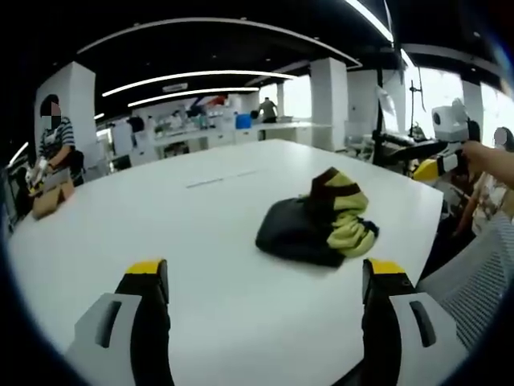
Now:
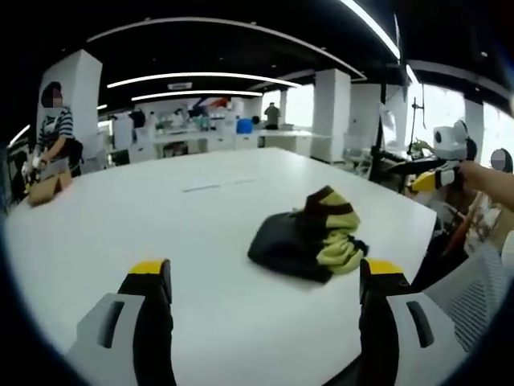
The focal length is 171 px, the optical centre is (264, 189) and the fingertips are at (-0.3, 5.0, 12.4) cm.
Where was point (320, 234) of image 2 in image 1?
[329, 217]
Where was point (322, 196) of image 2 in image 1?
[327, 178]
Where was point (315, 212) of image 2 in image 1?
[322, 195]
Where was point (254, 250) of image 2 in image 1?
[261, 238]
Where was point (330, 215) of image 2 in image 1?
[337, 197]
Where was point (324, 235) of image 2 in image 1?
[333, 218]
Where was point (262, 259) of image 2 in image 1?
[270, 246]
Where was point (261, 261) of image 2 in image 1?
[270, 249]
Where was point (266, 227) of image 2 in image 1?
[272, 214]
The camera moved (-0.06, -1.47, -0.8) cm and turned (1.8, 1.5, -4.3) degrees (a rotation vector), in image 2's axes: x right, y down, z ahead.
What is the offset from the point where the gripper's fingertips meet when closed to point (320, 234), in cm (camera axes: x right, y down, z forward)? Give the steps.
Match in image 1: (329, 217)
Lens distortion: small
Corrected for the turn = (329, 217) rotated by (-1.8, -1.5, 4.3) degrees = (322, 227)
Shift in y = 227 - 234 = -7 px, too small to triangulate
Depth ≈ 27.4 cm
Right of the camera ≈ 9.7 cm
Down from the camera ≈ 7.7 cm
Offset = (right, down, depth) - fingertips = (9.7, 7.7, 27.4) - (-0.3, 5.0, 12.4) = (10.0, 2.7, 15.0) cm
Would the fingertips close on that exact spot? no
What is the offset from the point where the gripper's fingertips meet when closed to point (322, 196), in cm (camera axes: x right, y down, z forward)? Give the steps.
Match in image 1: (327, 178)
Lens distortion: small
Corrected for the turn = (327, 178) rotated by (-1.8, -1.5, 4.3) degrees = (322, 188)
Shift in y = 188 - 196 = -8 px, too small to triangulate
Depth ≈ 29.0 cm
Right of the camera ≈ 10.3 cm
Down from the camera ≈ 1.3 cm
Offset = (right, down, depth) - fingertips = (10.3, 1.3, 29.0) - (-0.3, 5.0, 12.4) = (10.6, -3.7, 16.6) cm
Would the fingertips close on that exact spot? no
